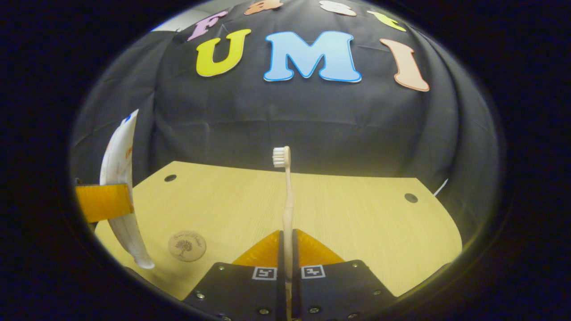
(1) Estimate the distance from the camera to the desktop at pixel (357, 223). Tell me briefly.
Solution: Approximately 0.286 m.
(2) Need depth of the round coaster at pixel (186, 244) from the camera. Answer in a sentence.
Solution: It's roughly 0.192 m from the lens.
(3) Please tell me the depth of the point at (172, 177) as seen from the camera. Answer in a sentence.
Solution: Its depth is about 0.428 m.
(4) For the log: distance between the point at (311, 184) and the desktop at pixel (357, 223)? Tell me briefly.
Solution: approx 0.213 m
